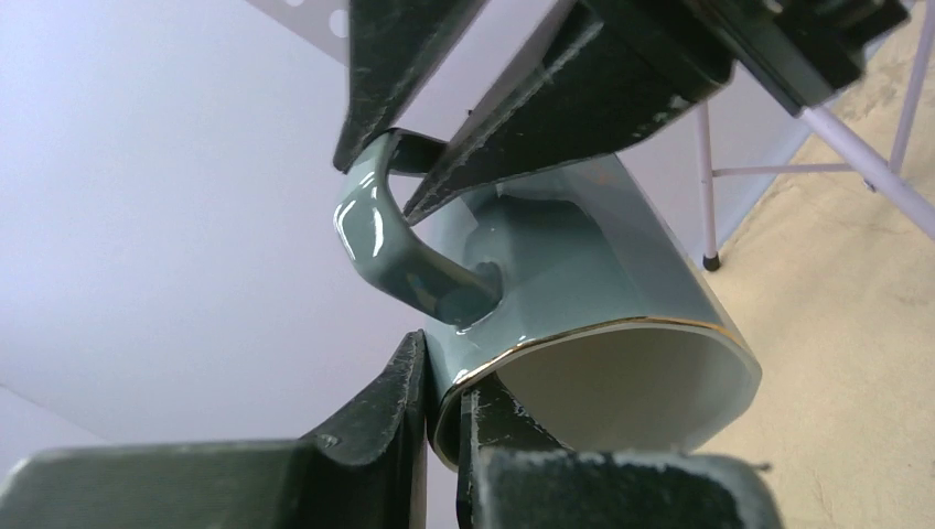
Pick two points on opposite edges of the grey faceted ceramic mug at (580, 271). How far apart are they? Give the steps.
Real size ≈ 6.8 cm
Opposite edges: (427, 340), (668, 233)
Size in pixels = √((668 − 427)² + (340 − 233)²) = 264 px
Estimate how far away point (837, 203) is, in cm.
49.4
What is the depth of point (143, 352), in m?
0.615
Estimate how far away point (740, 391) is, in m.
0.115
